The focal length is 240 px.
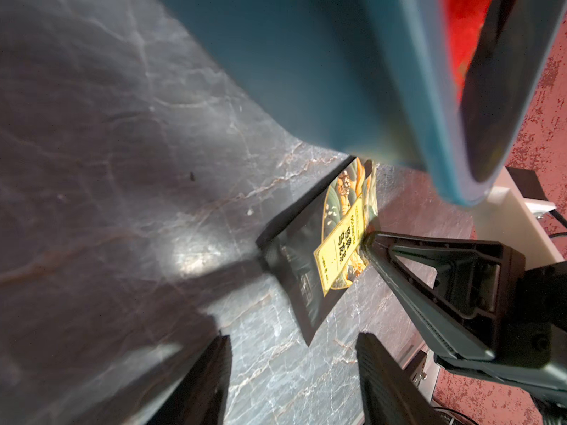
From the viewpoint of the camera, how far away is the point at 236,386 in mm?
114

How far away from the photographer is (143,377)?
8.3cm

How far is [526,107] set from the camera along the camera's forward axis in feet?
0.248

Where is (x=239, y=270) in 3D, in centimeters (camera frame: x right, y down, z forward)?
(-1.8, 2.2, 9.9)

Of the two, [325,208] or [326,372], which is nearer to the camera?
[325,208]

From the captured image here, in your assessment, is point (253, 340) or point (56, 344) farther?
point (253, 340)

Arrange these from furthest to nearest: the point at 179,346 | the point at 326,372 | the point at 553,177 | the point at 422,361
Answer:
the point at 553,177
the point at 422,361
the point at 326,372
the point at 179,346

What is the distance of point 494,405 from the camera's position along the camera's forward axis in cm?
47.3

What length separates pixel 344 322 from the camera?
17.3 centimetres

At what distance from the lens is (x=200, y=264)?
0.283ft

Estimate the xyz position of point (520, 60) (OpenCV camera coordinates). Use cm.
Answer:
(8.5, -5.1, 8.1)

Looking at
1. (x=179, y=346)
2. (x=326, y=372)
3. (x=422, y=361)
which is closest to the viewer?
(x=179, y=346)

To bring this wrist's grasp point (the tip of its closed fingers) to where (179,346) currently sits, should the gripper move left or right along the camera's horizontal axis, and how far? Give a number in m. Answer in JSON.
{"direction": "left", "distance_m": 0.042}

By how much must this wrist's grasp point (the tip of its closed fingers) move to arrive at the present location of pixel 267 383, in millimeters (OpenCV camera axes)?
(-13, 37, 34)

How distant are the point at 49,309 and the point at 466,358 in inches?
6.99

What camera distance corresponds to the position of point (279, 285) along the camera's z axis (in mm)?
117

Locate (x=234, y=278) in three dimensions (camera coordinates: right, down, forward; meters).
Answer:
(-0.020, 0.025, 0.098)

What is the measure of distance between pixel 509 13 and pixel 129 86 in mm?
138

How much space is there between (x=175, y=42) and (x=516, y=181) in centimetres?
22.4

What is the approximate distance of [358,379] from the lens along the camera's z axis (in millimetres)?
219

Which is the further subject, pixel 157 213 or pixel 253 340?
pixel 253 340

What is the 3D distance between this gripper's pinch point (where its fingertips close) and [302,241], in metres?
0.043

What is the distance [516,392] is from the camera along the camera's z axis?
442 mm

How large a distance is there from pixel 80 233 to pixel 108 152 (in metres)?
0.021

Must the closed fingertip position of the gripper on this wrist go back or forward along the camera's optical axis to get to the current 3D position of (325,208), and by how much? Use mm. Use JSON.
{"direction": "forward", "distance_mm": 26}

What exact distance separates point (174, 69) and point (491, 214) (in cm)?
21.7

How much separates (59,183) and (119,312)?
1.47 inches
